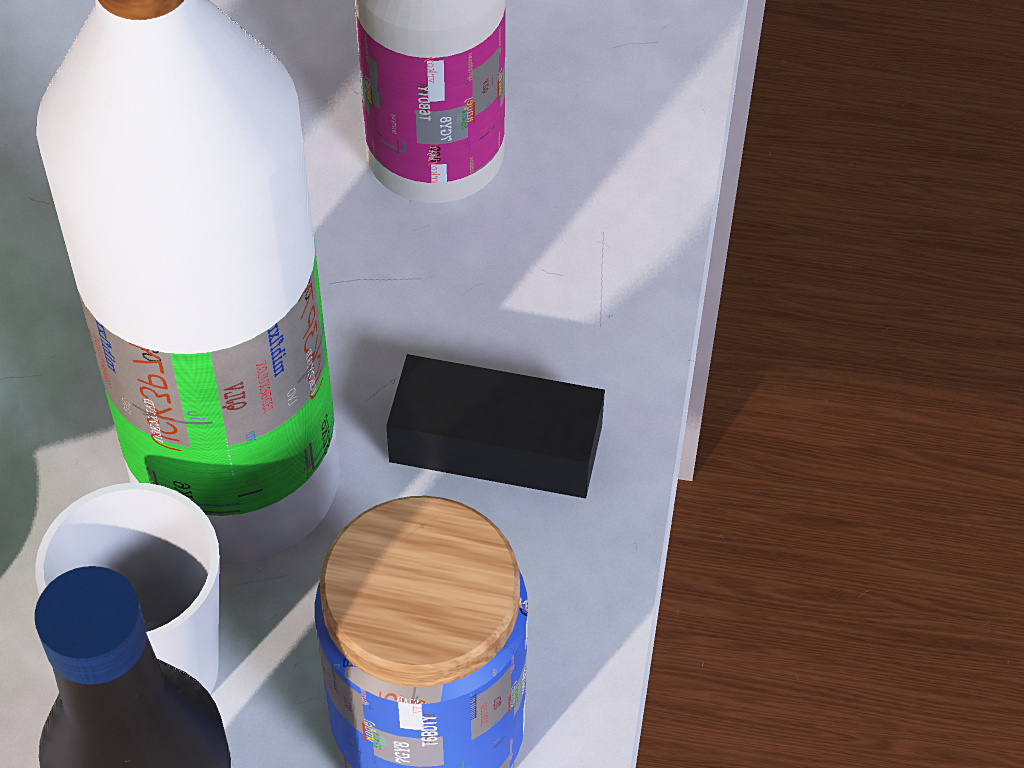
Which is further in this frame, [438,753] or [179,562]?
[179,562]

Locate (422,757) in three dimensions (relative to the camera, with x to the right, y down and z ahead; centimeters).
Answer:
(-3.3, 13.6, 78.3)

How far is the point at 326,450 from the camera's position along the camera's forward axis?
87.3 centimetres

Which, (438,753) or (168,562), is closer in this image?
(438,753)

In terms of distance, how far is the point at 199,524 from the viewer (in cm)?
80.0

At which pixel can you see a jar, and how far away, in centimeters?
(423,638), 73.6 centimeters

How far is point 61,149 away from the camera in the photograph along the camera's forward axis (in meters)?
0.701

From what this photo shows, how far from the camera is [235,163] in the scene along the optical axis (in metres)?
0.697

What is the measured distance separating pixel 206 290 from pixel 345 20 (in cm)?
35.9

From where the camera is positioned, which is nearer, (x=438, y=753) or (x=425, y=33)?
(x=438, y=753)

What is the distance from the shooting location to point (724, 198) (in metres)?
1.443

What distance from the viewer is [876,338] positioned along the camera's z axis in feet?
6.002

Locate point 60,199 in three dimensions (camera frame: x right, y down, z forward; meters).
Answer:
(-0.151, -0.062, 0.717)

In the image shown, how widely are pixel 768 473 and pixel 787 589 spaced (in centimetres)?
10.7

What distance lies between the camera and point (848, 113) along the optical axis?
196.8 cm

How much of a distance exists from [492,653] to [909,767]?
94.3 cm

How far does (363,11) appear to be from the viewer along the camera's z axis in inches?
35.94

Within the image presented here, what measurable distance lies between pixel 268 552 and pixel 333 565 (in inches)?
5.67
